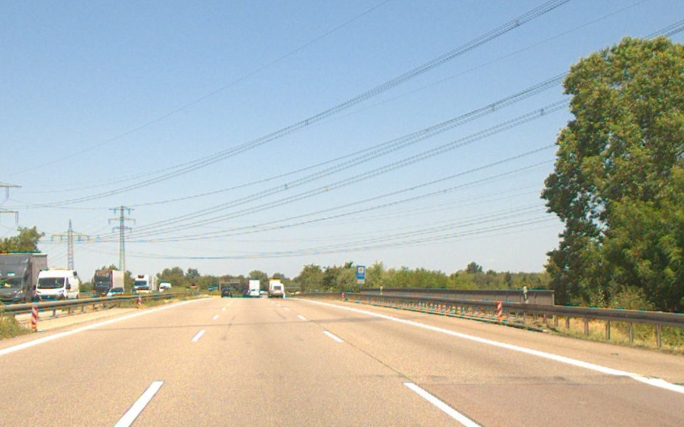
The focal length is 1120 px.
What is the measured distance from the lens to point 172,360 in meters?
21.5

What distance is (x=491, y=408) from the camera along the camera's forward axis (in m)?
13.9

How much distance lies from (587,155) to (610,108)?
2566 millimetres

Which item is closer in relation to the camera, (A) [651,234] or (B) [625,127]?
(A) [651,234]

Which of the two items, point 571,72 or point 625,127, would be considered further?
point 571,72

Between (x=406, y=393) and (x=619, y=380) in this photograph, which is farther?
(x=619, y=380)

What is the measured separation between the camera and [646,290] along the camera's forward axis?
40.5 m

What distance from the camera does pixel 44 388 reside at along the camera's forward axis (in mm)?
15845

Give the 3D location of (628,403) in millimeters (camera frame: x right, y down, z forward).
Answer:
(3657, 2324, 14492)

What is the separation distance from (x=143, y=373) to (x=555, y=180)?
44.0 m

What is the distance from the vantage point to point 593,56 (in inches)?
2439

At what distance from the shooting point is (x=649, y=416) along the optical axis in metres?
13.2

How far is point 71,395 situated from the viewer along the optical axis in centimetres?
1492

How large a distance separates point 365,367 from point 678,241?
2130 cm

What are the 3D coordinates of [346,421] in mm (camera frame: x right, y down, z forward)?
(53, 2215, 12502)

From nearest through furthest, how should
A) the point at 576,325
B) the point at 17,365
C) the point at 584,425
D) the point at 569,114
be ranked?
the point at 584,425
the point at 17,365
the point at 576,325
the point at 569,114

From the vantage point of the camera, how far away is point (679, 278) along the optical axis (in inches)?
1480

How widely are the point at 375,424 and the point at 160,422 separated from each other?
2.35m

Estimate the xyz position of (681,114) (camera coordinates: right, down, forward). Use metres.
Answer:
(16.52, -4.59, 56.21)

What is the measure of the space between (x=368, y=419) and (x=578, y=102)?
50397 mm

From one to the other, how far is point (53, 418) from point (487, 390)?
6.50m

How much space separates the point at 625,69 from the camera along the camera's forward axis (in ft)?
196

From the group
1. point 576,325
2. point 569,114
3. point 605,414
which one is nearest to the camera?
point 605,414
